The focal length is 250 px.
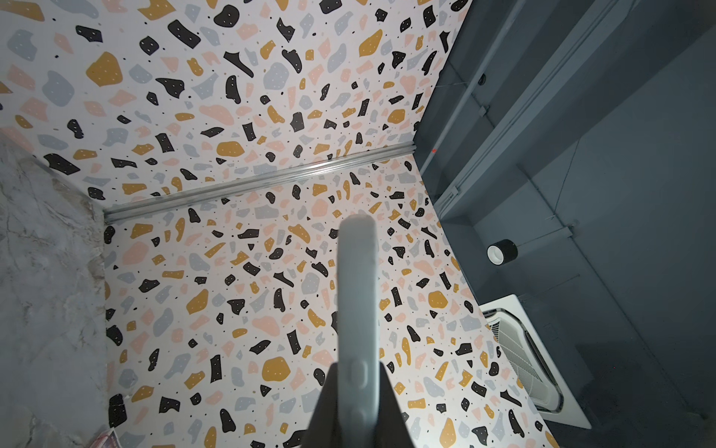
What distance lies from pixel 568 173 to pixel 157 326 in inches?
116.19

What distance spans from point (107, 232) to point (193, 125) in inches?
14.87

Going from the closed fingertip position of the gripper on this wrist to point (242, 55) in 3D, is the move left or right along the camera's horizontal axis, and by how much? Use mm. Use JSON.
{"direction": "left", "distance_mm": 213}

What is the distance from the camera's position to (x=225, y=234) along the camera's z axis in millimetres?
719

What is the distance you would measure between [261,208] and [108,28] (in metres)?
0.452

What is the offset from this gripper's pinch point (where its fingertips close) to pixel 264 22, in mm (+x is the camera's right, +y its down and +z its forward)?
(-160, -414, 363)

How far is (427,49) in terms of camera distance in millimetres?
645

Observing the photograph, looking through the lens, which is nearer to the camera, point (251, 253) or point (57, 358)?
point (57, 358)

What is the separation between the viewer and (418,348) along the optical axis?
0.720m

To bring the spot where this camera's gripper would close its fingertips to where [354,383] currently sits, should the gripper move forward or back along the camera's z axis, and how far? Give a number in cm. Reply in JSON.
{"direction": "back", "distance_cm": 2.8}

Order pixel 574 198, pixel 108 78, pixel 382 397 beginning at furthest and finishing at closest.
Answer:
pixel 574 198
pixel 108 78
pixel 382 397

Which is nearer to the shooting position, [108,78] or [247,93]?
[108,78]

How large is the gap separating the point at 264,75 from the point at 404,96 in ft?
1.337

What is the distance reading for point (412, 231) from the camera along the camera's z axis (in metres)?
0.854

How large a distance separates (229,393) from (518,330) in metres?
2.347

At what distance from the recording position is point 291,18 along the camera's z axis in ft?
1.541

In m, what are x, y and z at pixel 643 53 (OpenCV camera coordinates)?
(1.928, -1.136, 1.673)

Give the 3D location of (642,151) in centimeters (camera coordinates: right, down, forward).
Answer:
(205.4, -56.8, 178.3)

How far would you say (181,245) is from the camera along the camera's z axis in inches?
26.92

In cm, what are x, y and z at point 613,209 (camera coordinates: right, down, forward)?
(206.3, -20.0, 198.7)

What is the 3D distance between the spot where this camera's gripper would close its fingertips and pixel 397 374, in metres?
0.666

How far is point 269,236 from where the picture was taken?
744 millimetres

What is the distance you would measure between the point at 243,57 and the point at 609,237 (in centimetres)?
280.4

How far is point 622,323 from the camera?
2078 millimetres

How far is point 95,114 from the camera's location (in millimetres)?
472

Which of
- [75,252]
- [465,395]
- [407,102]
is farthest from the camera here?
[407,102]

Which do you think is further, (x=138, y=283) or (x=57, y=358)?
(x=138, y=283)
